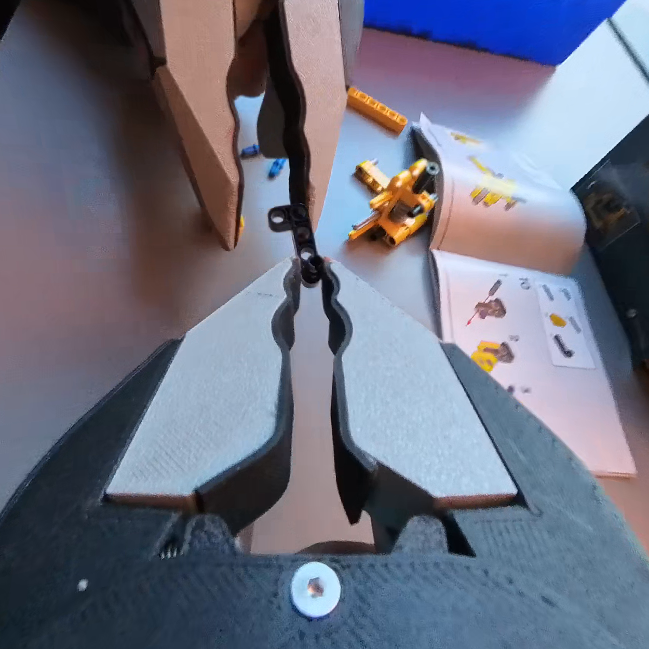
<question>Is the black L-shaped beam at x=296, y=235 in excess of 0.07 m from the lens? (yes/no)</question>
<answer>yes</answer>
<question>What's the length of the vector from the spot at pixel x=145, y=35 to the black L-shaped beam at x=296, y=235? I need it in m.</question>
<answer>0.081</answer>
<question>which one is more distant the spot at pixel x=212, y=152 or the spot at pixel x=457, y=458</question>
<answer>spot at pixel x=212, y=152</answer>
